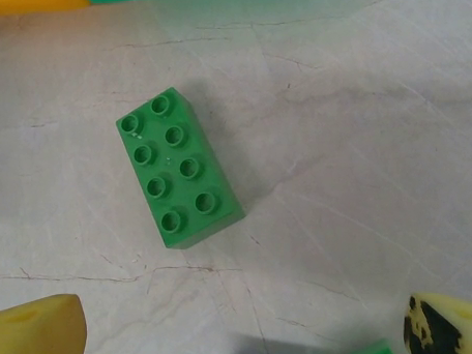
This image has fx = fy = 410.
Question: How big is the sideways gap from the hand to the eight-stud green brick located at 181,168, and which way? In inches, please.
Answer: Left by 1.0 inches.

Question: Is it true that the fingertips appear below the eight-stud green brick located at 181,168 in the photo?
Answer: Yes.

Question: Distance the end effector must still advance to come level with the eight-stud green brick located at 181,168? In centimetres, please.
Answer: 8.1 centimetres.

